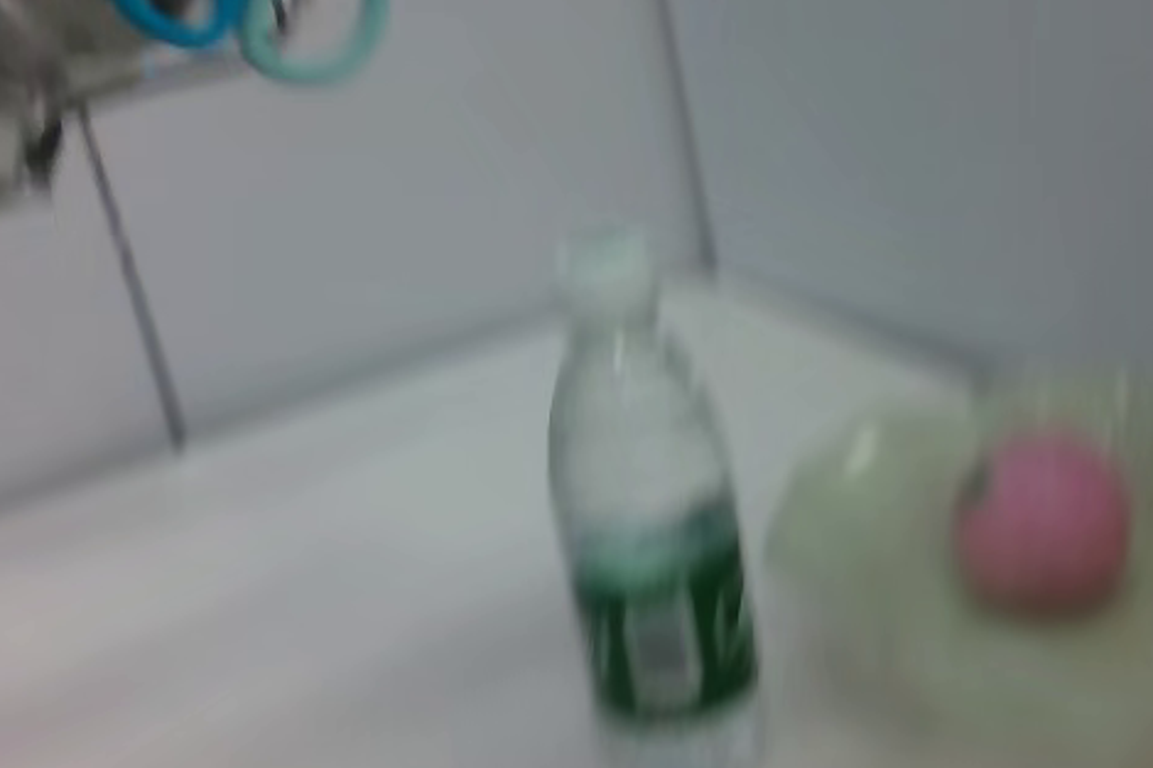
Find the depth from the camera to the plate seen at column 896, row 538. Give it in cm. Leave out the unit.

58.8

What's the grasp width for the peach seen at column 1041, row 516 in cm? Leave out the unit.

6.0

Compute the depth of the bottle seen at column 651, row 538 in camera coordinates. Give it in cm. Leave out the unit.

46.5

